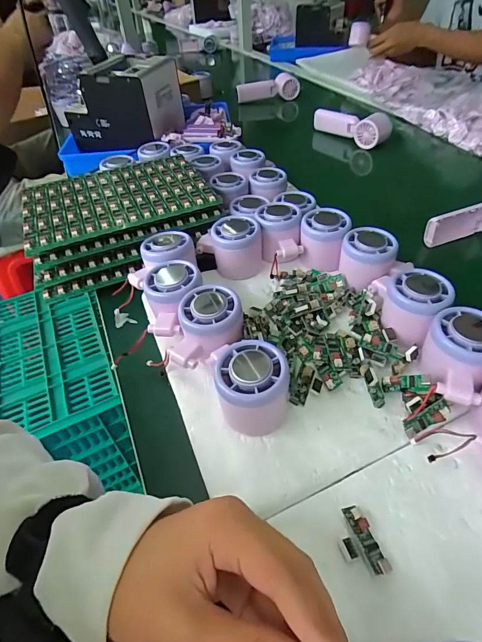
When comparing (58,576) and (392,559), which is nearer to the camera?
(58,576)

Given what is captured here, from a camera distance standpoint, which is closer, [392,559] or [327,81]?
[392,559]

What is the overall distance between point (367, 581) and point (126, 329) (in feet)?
1.008

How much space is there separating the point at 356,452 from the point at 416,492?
0.046 meters

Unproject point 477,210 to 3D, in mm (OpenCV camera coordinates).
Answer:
(304, -142, 457)

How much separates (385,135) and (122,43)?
96.9 cm

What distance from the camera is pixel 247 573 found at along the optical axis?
187mm

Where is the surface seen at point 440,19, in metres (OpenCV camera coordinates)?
(0.617, -0.935, 1.064)

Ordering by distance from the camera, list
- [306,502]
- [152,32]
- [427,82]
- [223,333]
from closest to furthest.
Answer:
[306,502] → [223,333] → [427,82] → [152,32]

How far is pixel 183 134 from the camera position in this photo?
63.3 centimetres

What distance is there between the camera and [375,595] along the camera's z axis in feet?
0.737

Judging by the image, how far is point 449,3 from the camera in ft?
3.325

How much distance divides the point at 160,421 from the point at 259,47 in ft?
5.312

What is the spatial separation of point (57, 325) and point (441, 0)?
142.5 centimetres

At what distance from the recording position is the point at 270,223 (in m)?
0.413

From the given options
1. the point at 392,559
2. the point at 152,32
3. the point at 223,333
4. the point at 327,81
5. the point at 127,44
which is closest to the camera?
the point at 392,559

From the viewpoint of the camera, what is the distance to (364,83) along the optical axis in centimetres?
91.6

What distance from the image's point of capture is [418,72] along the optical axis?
3.049ft

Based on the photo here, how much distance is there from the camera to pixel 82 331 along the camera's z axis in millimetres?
881

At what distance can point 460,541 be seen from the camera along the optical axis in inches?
9.48

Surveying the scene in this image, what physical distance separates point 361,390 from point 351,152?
57.9cm

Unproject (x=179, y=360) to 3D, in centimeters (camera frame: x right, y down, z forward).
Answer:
(-5.3, 3.3, 32.4)
